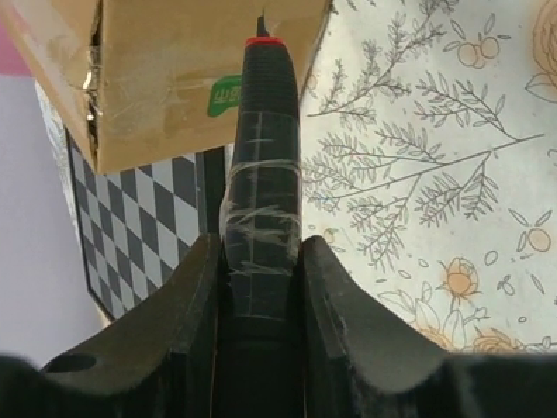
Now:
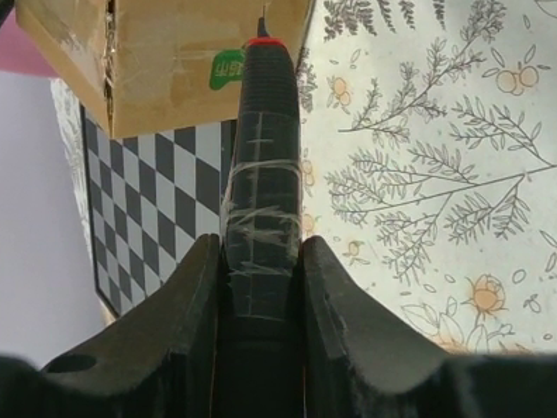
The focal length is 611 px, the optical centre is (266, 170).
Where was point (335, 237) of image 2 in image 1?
[311, 225]
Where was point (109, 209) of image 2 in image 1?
[94, 207]
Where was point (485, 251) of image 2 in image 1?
[457, 233]
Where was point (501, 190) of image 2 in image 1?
[468, 169]
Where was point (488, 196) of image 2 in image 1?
[456, 175]
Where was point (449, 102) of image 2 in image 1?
[412, 79]
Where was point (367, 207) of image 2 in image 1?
[340, 193]
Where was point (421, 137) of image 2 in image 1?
[387, 117]
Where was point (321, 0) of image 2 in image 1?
out of view
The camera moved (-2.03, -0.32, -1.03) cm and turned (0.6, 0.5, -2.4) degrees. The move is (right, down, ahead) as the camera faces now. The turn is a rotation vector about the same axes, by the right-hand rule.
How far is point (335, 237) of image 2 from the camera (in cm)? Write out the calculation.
Same point in image 1: (311, 225)
Lens distortion: small
Without the rotation = (311, 225) rotated by (-0.6, -0.5, 2.4) degrees = (303, 233)
Shift in x = 303 - 335 = -32 px
Pixels from centre = 303 - 266 = 37 px
Depth = (focal length * move right - pixels from centre * move ahead) / shift = (611 * (-2.03) - 37 * (-1.03)) / (-32) = (-1240.33 - (-38.11)) / (-32) = -1202.22 / (-32) = 37.6 cm
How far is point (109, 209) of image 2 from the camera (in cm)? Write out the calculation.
Same point in image 1: (94, 207)
Lens distortion: small
Without the rotation = (94, 207) rotated by (-0.6, -0.5, 2.4) degrees = (87, 206)
Shift in x = 87 - 109 = -22 px
Pixels from centre = 87 - 266 = -179 px
Depth = (focal length * move right - pixels from centre * move ahead) / shift = (611 * (-2.03) - (-179) * (-1.03)) / (-22) = (-1240.33 - 184.37) / (-22) = -1424.7 / (-22) = 64.8 cm
